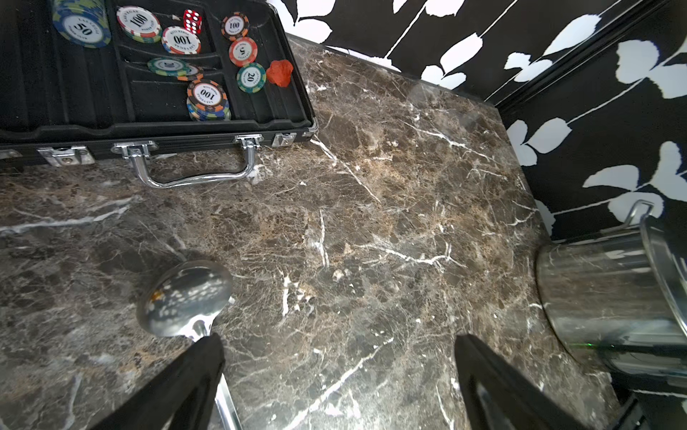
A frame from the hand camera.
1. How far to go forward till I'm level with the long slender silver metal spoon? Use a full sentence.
In the gripper's forward direction, the gap from the tips to the long slender silver metal spoon measures 76 millimeters.
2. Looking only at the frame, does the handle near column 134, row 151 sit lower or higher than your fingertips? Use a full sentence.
In the frame, the handle near column 134, row 151 appears higher than the fingertips.
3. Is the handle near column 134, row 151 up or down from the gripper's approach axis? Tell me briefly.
Move the gripper up.
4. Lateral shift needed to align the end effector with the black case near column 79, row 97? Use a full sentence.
The lateral shift required before the jaws line up with the black case is 240 millimeters to the left.
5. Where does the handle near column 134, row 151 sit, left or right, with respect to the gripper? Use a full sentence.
From the hand's current position, the handle near column 134, row 151 is to the left.
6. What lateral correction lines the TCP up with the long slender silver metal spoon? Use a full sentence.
The left/right gap between the gripper fingers and the long slender silver metal spoon measures 126 millimeters to the left.
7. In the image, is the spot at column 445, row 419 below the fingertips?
Yes.
